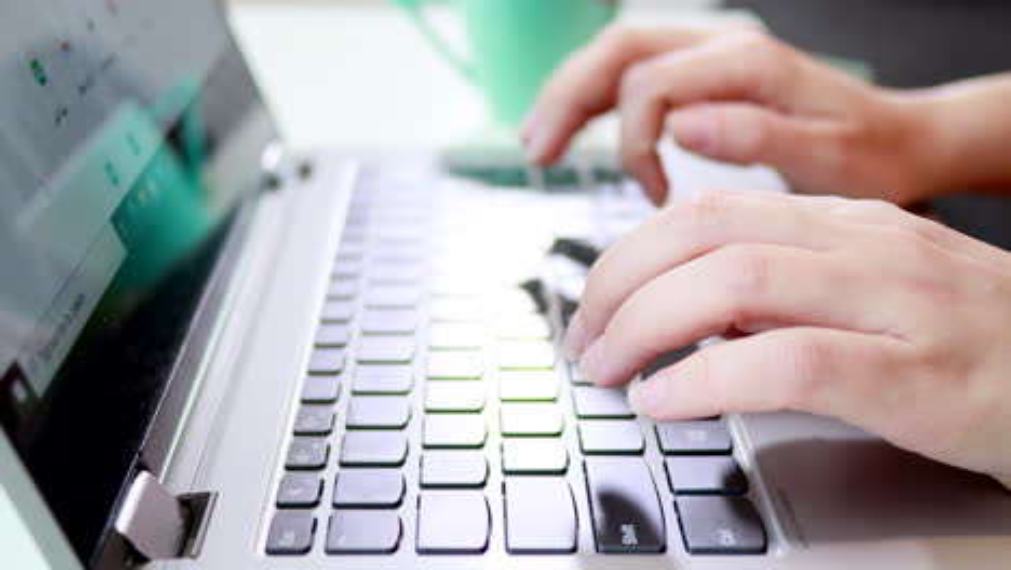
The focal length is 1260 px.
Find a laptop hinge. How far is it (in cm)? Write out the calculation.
Pixel: (163, 519)
Opposite edges: (119, 510), (206, 527)
Span in pixels = sqrt((206 - 119)**2 + (527 - 510)**2) = 89 px
True span ~ 1.9 cm
Distance = focal length * true span / span in pixels = 1260 * 1.9 / 89 = 26.9 cm
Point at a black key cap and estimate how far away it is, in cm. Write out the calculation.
Pixel: (625, 506)
Opposite edges: (605, 458), (642, 551)
Span in pixels = sqrt((642 - 605)**2 + (551 - 458)**2) = 100 px
True span ~ 2.2 cm
Distance = focal length * true span / span in pixels = 1260 * 2.2 / 100 = 27.7 cm
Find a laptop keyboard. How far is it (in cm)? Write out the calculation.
Pixel: (480, 402)
Opposite edges: (325, 303), (761, 553)
Span in pixels = sqrt((761 - 325)**2 + (553 - 303)**2) = 503 px
True span ~ 12.0 cm
Distance = focal length * true span / span in pixels = 1260 * 12.0 / 503 = 30.1 cm
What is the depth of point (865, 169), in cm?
39.7
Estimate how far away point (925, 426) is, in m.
0.274
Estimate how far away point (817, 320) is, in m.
0.283
